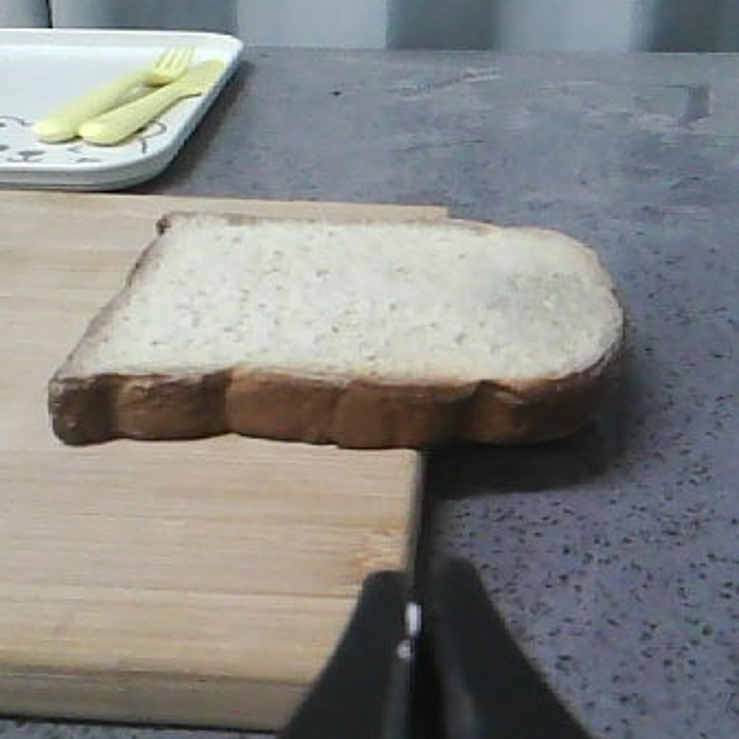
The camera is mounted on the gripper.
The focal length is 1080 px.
[request] How far in the gripper's pointing direction does the bread at x=354, y=332 lie beyond the fingertips? Tell me briefly.
[reply] Approx. 156 mm.
[request] is the bread at x=354, y=332 on the gripper's right side
True or false?
[reply] false
